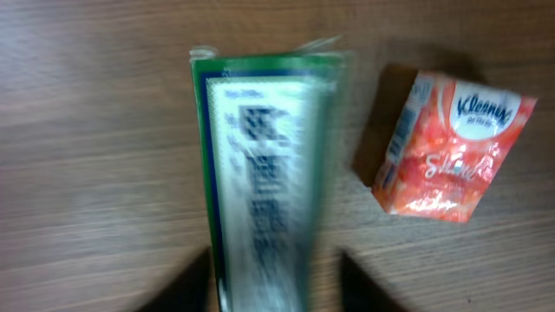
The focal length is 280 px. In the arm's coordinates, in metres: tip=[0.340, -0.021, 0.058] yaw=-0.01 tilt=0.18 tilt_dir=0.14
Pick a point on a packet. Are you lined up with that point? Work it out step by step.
Packet: pixel (463, 118)
Where the gripper would land: (254, 171)
Error right in the picture ~ 0.094 m
Error up in the picture ~ 0.035 m
Picture right, in the arm's axes = (cos(yaw), sin(yaw)) = (cos(-0.01), sin(-0.01)) = (1.000, -0.010)
Picture up, in the arm's axes = (-sin(yaw), cos(yaw)) = (0.010, 1.000)
Move = error right * picture right + error up * picture up = 0.094 * (1.000, -0.010) + 0.035 * (0.010, 1.000) = (0.094, 0.034) m
New position = tip + move = (0.340, -0.021) + (0.094, 0.034) = (0.434, 0.013) m
Length of the move = sqrt(0.094**2 + 0.034**2) = 0.100 m
Lined up (within 0.02 m)? 0.100 >= 0.02, so no
